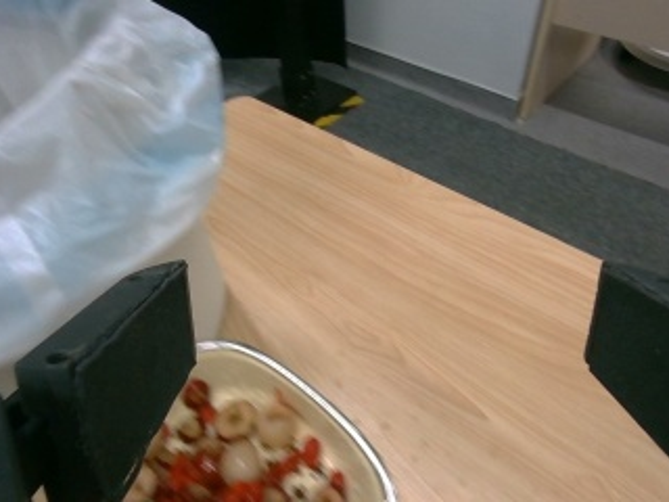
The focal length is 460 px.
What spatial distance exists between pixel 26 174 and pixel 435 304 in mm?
301

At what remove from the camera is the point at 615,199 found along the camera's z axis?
1.23 m

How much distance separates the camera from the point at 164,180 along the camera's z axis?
0.23m

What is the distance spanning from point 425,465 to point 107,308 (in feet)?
0.92

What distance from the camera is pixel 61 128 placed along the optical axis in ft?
0.58

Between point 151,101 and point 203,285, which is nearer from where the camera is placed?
point 151,101

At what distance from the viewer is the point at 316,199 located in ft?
1.57

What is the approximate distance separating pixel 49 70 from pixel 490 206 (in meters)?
1.16

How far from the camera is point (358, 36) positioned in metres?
1.74

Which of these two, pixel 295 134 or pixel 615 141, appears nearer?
pixel 295 134

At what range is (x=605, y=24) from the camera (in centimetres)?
118.0

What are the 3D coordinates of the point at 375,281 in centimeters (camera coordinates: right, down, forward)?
(3.7, 2.7, 40.4)

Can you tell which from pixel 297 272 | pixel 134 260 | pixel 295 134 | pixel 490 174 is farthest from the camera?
pixel 490 174

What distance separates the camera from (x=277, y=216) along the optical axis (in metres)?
0.47

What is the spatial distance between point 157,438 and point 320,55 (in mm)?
1578

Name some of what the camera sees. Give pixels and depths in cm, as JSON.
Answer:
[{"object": "bowl", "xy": [254, 440], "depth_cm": 22.0}, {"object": "bin bag", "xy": [34, 178], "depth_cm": 17.0}]

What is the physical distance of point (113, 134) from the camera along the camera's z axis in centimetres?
20.3

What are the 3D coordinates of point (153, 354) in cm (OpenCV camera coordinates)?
(-3.1, 1.8, 7.9)
